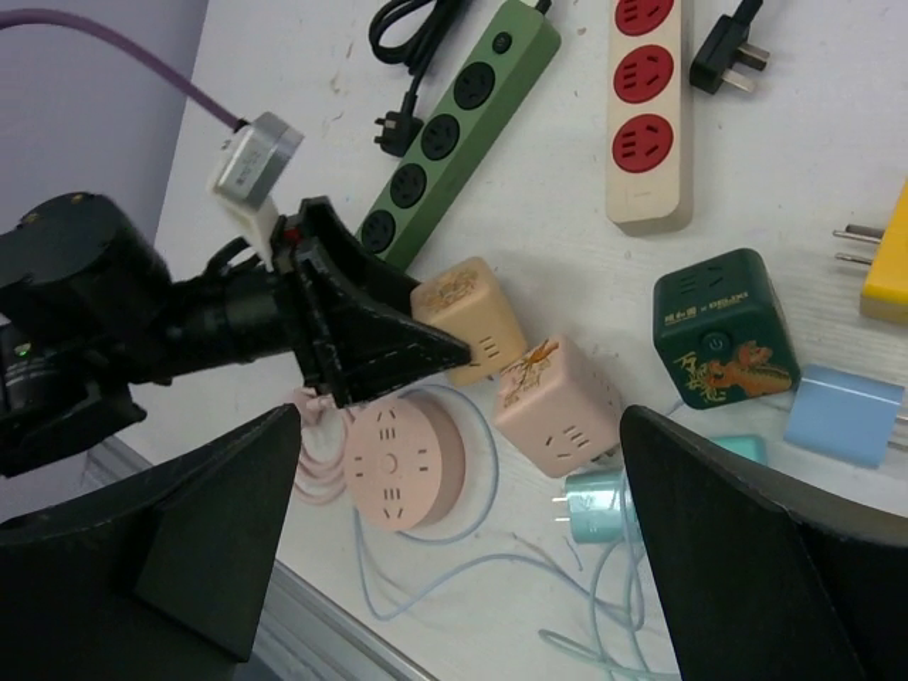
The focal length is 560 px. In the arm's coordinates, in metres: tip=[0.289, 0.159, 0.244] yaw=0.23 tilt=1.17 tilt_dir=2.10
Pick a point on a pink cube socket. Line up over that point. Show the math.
Pink cube socket: at (556, 405)
Going straight down, the gripper lands at: (681, 439)
Error right in the picture ≈ -0.047 m
Error up in the picture ≈ 0.018 m
Picture right, in the arm's axes = (cos(yaw), sin(yaw)) = (cos(0.23), sin(0.23)) = (0.974, 0.228)
Picture up, in the arm's axes = (-sin(yaw), cos(yaw)) = (-0.228, 0.974)
Move = error right × picture right + error up × picture up = -0.047 × (0.974, 0.228) + 0.018 × (-0.228, 0.974) = (-0.050, 0.007) m
New position = tip + move = (0.289, 0.159) + (-0.050, 0.007) = (0.239, 0.166) m
Length of the move = √((-0.050)² + 0.007²) = 0.050 m
Already lined up (within 0.02 m)? 0.050 ≥ 0.02, so no
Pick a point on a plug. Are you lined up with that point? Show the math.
Plug: at (727, 46)
Going straight down, the gripper lands at: (681, 439)
Error right in the picture ≈ 0.052 m
Error up in the picture ≈ 0.216 m
Picture right, in the arm's axes = (cos(yaw), sin(yaw)) = (cos(0.23), sin(0.23)) = (0.974, 0.228)
Picture up, in the arm's axes = (-sin(yaw), cos(yaw)) = (-0.228, 0.974)
Move = error right × picture right + error up × picture up = 0.052 × (0.974, 0.228) + 0.216 × (-0.228, 0.974) = (0.001, 0.222) m
New position = tip + move = (0.289, 0.159) + (0.001, 0.222) = (0.290, 0.381) m
Length of the move = √(0.001² + 0.222²) = 0.222 m
Lined up (within 0.02 m)? 0.222 ≥ 0.02, so no
